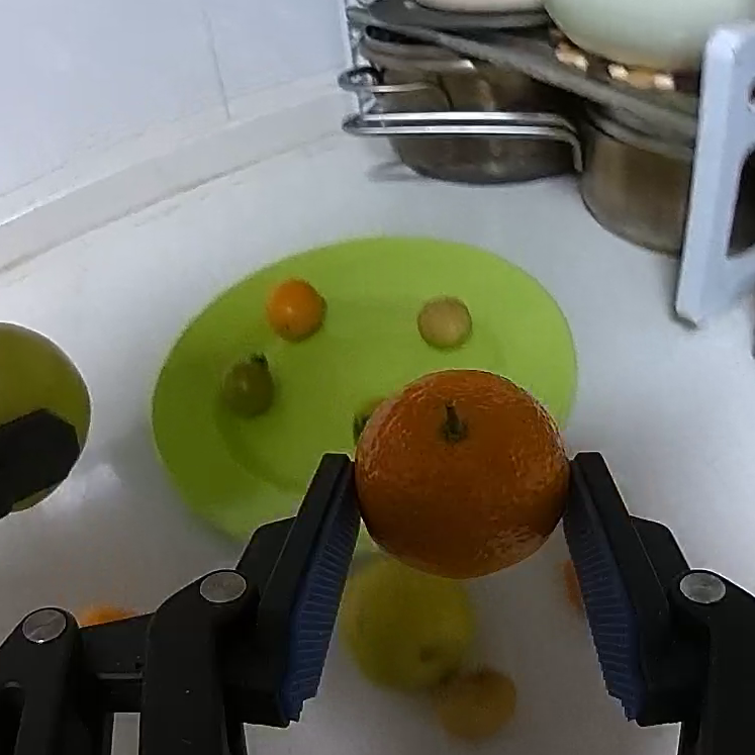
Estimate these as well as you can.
Can you tell me whether the yellow fruit at (477, 702) or the small orange fruit at (460, 461) is smaller in real life?
[a] the yellow fruit
[b] the small orange fruit
Answer: [a] the yellow fruit
State which way the green plate at (241, 474) must move sideways for it to be horizontally centred in the photo.
[a] left
[b] right
Answer: [b] right
The yellow fruit at (477, 702) is where the small orange fruit at (460, 461) needs to go. Does it have to move closer to the camera or farther from the camera?
[a] farther
[b] closer
Answer: [a] farther
From the camera's point of view, does the yellow fruit at (477, 702) need to move closer or farther to get to the green plate at (241, 474)?
[a] farther
[b] closer
Answer: [a] farther
The green plate at (241, 474) stays where it is. Does the small orange fruit at (460, 461) need to be moved left or right to reach it?
[a] left
[b] right
Answer: [a] left
Left or right: which way does the green plate at (241, 474) travel to reach the yellow fruit at (477, 702) in this shot?
[a] right
[b] left
Answer: [a] right
The yellow fruit at (477, 702) doesn't move. Which direction in the frame, up or down, does the green plate at (241, 474) have to travel to reach it?
[a] up
[b] down
Answer: [b] down
If the robot picked up the yellow fruit at (477, 702) and carried it over to the small orange fruit at (460, 461), would it move up or down in the image?
[a] up
[b] down
Answer: [a] up
